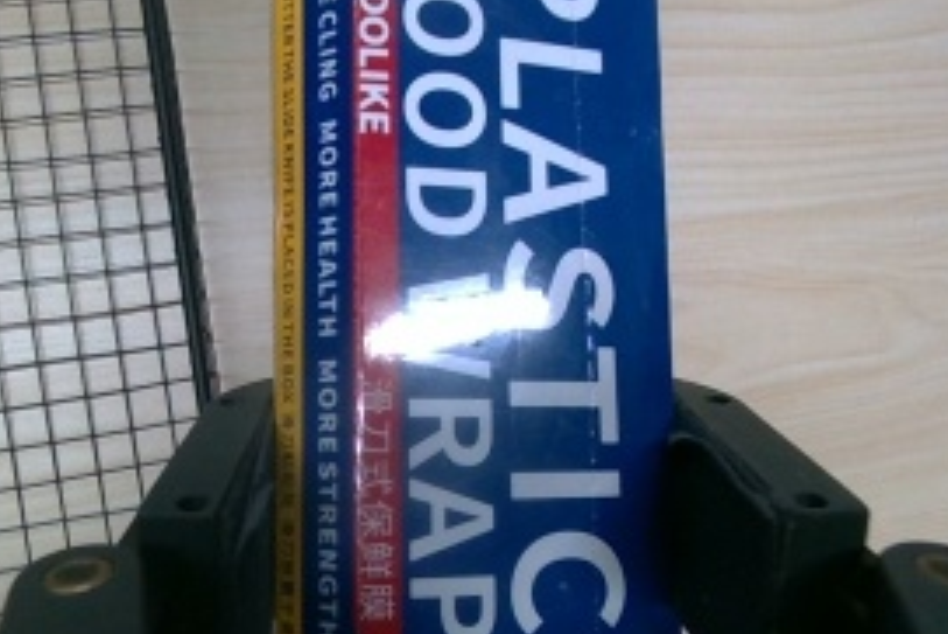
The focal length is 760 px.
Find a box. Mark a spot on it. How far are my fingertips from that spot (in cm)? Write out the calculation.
Where the fingertips would meet: pixel (460, 439), depth ≈ 11.4 cm
Box: pixel (480, 628), depth ≈ 8.2 cm
Forward = object depth - fingertip depth = 8.2 - 11.4 = -3.2 cm
Right of the fingertips ≈ 0.0 cm
Down from the fingertips ≈ 1.8 cm
Straight-line distance = √(forward² + right² + down²) = √((-3.2)² + 0.0² + 1.8²) = 3.7 cm
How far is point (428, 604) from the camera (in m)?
0.081
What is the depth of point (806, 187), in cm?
29.0
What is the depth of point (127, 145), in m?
0.249
